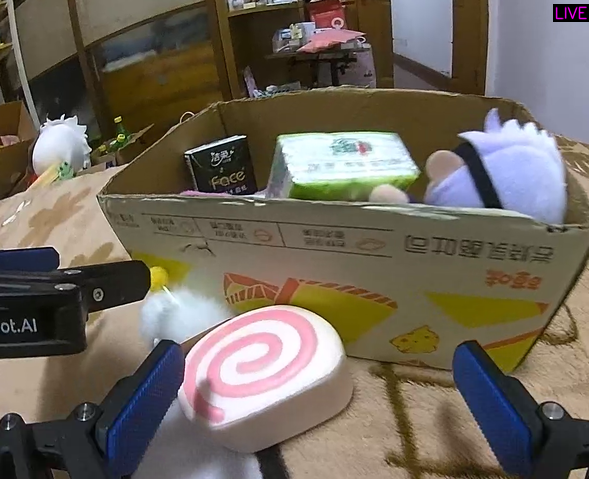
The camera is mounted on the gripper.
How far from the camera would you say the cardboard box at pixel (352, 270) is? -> 12.6 centimetres
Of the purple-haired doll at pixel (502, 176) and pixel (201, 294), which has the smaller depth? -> the purple-haired doll at pixel (502, 176)
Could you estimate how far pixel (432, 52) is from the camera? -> 169.1 centimetres
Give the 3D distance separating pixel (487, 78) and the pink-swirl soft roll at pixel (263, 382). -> 232.9 centimetres
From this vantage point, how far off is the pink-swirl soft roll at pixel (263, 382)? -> 12.5 centimetres
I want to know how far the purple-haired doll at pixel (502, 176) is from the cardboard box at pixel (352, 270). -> 6.9 centimetres
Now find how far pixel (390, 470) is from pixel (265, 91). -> 148.5 centimetres
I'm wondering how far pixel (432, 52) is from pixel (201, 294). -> 217.9 centimetres
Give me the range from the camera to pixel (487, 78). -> 167.8 centimetres
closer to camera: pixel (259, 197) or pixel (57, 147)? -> pixel (259, 197)
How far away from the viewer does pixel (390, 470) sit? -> 12.5 centimetres
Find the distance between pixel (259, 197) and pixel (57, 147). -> 109.3 centimetres
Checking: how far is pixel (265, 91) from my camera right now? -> 136.3 centimetres
